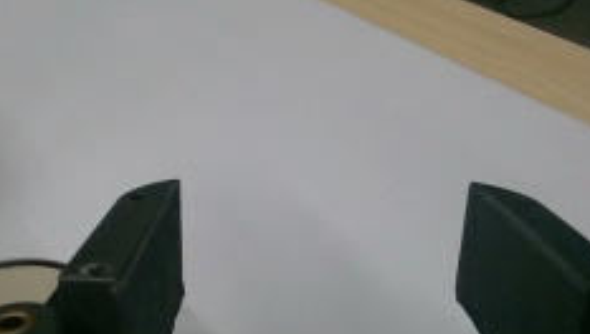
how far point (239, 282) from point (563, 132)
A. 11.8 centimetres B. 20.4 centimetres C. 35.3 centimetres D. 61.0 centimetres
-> B
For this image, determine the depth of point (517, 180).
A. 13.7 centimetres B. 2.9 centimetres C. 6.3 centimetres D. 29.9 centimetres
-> D
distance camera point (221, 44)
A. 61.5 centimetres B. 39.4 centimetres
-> B
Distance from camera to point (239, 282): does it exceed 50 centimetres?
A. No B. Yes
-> A
